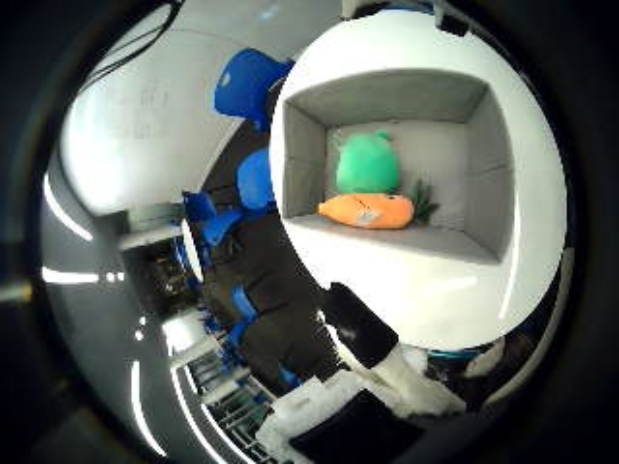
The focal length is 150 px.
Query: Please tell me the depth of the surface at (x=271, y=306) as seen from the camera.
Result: 2.25 meters
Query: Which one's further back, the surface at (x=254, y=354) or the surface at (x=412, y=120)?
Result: the surface at (x=254, y=354)
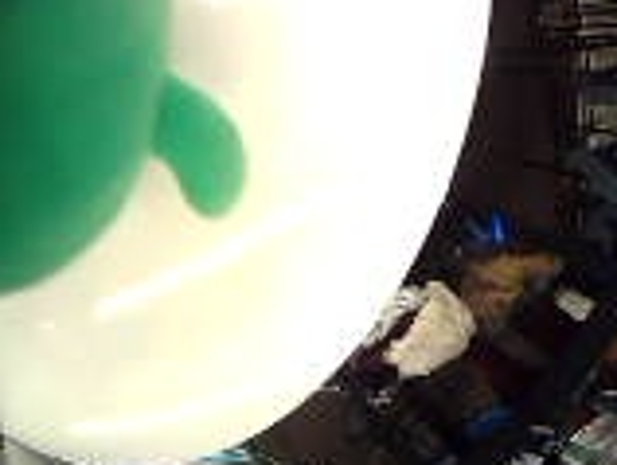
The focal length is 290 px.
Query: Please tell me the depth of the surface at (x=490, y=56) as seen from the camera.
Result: 0.99 meters
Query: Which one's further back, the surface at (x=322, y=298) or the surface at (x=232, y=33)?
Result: the surface at (x=322, y=298)
